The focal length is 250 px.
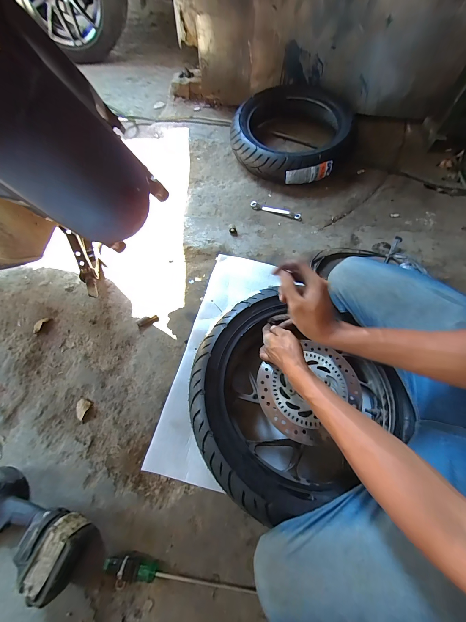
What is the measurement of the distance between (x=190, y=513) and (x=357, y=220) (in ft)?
3.33

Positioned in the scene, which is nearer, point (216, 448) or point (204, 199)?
point (216, 448)

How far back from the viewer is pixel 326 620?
1.009 feet

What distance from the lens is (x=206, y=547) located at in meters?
0.52

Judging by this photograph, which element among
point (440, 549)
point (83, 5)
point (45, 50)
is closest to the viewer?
point (440, 549)

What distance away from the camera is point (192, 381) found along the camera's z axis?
52.2 centimetres

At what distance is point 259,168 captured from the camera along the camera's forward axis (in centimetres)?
94.6

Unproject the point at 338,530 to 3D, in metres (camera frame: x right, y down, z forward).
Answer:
(0.153, 0.318, 0.358)

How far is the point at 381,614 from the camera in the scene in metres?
0.30

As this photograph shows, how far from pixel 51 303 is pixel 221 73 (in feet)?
4.12

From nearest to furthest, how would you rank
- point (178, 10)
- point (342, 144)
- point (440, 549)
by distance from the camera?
point (440, 549) → point (342, 144) → point (178, 10)

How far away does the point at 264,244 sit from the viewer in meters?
0.88

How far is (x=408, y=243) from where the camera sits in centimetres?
85.3

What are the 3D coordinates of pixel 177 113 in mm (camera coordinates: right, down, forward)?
(-278, -997, 1246)

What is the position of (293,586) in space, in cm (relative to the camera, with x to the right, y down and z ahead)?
(8.1, 36.7, 32.9)

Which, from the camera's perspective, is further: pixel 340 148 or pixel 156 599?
pixel 340 148

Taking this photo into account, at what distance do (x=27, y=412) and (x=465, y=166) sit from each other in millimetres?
1712

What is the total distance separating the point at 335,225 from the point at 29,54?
33.85 inches

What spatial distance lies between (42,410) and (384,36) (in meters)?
1.60

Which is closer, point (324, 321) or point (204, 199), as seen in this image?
point (324, 321)

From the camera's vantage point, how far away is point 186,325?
77.3 centimetres

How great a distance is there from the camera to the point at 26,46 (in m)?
0.29

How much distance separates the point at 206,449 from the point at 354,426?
0.27 m
